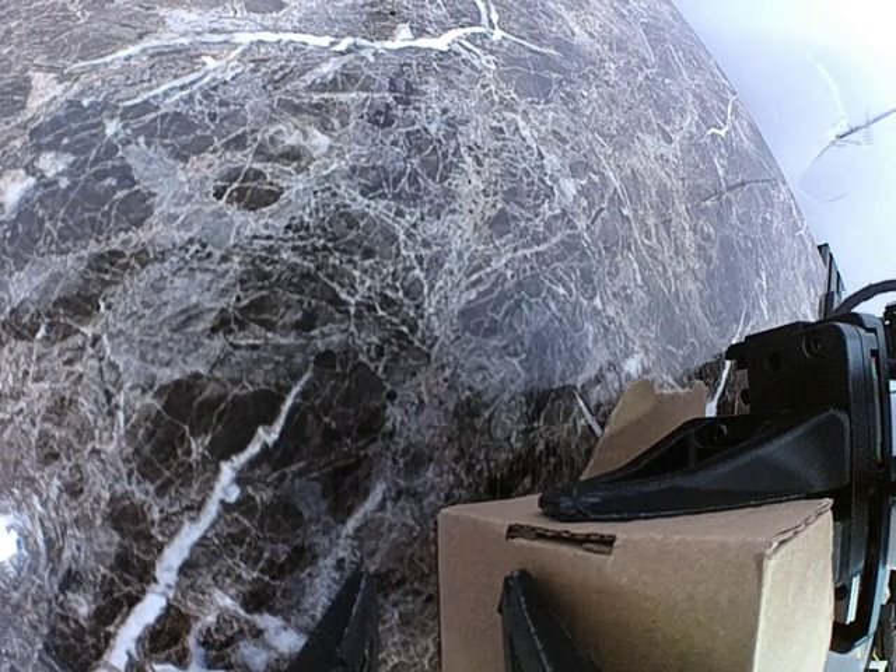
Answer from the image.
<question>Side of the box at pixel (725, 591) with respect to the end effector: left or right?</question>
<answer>right</answer>
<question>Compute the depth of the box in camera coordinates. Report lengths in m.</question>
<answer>0.056</answer>
